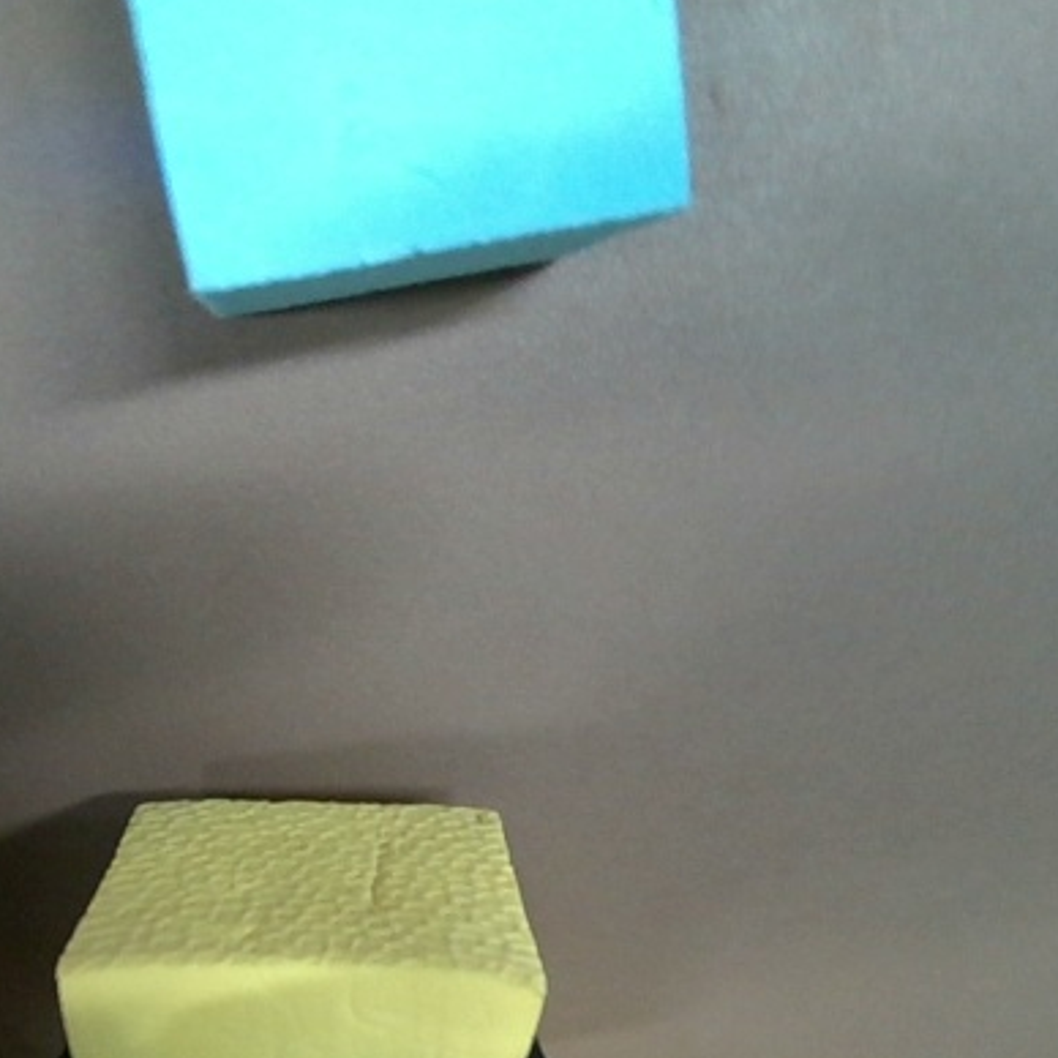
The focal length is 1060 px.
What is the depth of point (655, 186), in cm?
12.0
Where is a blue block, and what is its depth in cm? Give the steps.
Position in the image: (407, 129)
Endpoints: (156, 153), (686, 109)
Apparent span = sqrt((686 - 156)**2 + (153 - 109)**2) = 532 px
True span ~ 5.9 cm
Depth = focal length * true span / apparent span = 1060 * 5.9 / 532 = 11.8 cm
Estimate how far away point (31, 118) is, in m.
0.16
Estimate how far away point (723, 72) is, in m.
0.17
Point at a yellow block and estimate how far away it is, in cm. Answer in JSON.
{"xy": [298, 1034], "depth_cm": 12.0}
